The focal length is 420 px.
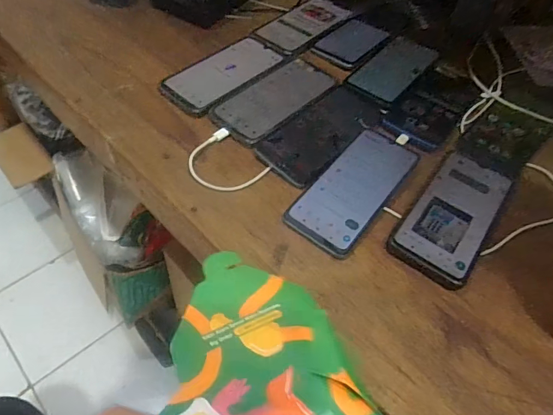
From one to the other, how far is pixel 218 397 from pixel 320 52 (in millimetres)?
517

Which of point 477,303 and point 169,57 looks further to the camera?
point 169,57

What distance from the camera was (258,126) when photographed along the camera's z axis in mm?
499

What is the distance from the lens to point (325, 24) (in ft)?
2.153

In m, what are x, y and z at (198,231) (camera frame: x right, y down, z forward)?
(-0.078, 0.024, 0.414)

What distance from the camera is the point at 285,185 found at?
0.453 metres

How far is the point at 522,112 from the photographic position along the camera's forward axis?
552 mm

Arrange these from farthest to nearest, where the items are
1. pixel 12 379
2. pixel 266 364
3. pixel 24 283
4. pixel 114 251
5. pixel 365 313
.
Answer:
pixel 24 283, pixel 12 379, pixel 114 251, pixel 365 313, pixel 266 364

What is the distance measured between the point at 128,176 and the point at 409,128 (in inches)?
13.45

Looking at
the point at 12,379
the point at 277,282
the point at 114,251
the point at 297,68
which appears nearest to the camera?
the point at 277,282

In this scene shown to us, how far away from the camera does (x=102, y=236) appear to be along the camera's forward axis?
90.2 cm

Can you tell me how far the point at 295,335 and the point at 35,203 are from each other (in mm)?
1315

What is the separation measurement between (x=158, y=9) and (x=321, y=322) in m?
0.582

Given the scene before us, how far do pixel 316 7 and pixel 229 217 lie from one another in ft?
1.472

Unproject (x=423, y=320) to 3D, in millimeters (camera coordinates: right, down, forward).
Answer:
(129, 100, 378)

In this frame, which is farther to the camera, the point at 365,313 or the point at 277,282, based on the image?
the point at 365,313

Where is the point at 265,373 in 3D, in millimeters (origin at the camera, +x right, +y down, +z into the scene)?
(-7, 93, 235)

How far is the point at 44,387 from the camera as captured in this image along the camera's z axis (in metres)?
1.009

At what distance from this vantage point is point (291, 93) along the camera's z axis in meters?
0.536

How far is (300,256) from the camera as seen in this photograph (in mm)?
403

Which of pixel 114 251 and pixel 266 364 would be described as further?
pixel 114 251

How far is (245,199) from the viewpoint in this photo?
44.4 cm

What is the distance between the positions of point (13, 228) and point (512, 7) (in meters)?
1.366
